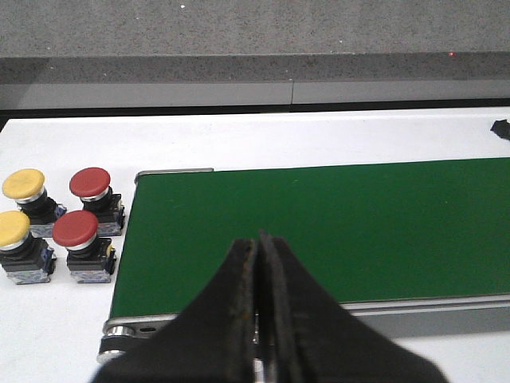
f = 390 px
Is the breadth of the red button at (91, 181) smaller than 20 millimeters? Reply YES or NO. NO
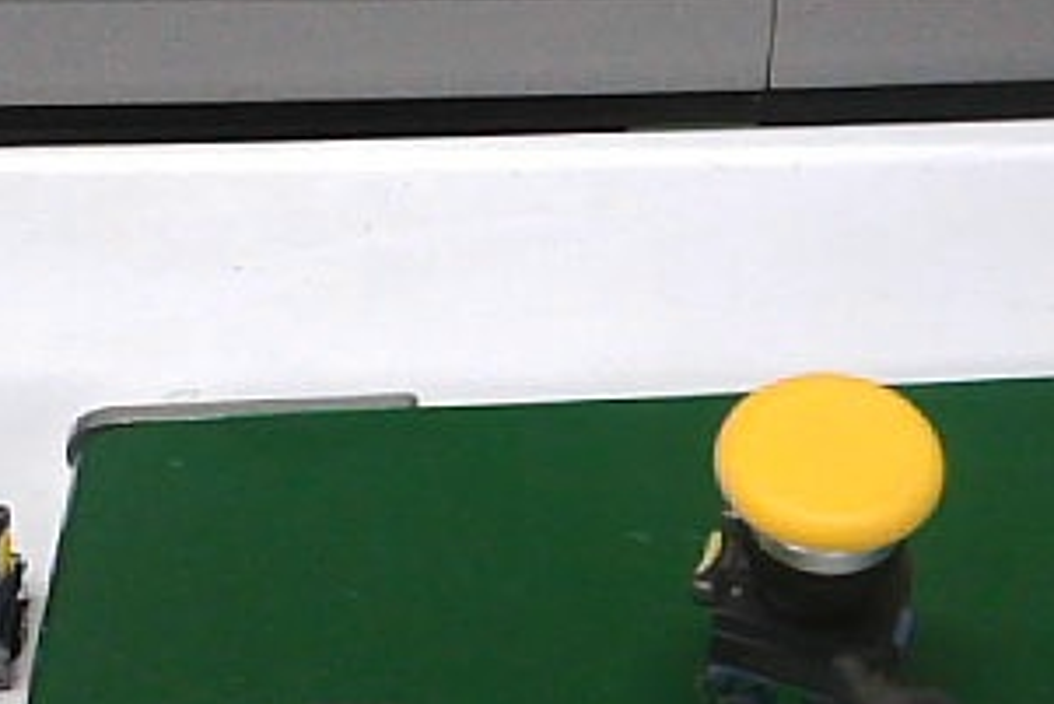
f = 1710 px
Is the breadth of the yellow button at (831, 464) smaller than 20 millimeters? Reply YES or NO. NO
